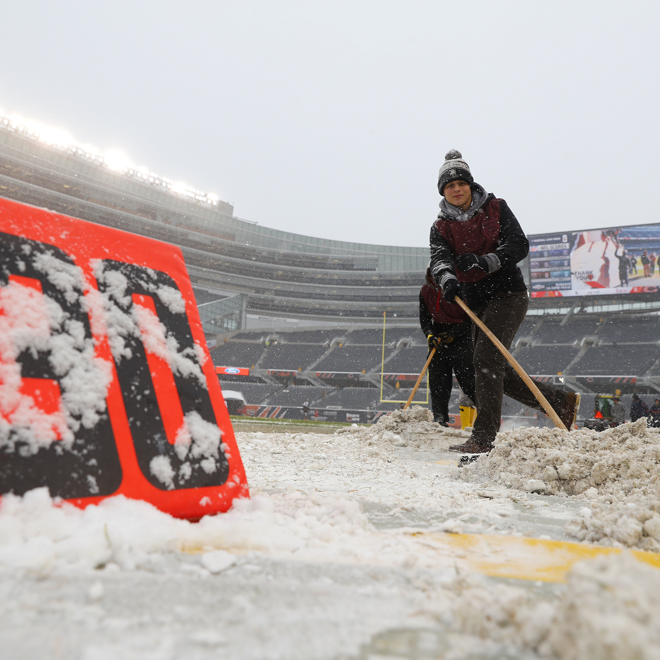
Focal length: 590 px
1. Along whichever side is longest, how long is the person shoveling snow seen at column 487, row 292? (Unit: metres) Leave out the unit.
1.70
2. What's the camera depth reading for the snow shovel seen at column 515, row 365? (Unit: metres) Leave out the unit.
3.16
3. Give the depth of the person shoveling snow seen at column 487, row 292 relative to the camera. (Unit: metres) Leave out the unit.
3.37
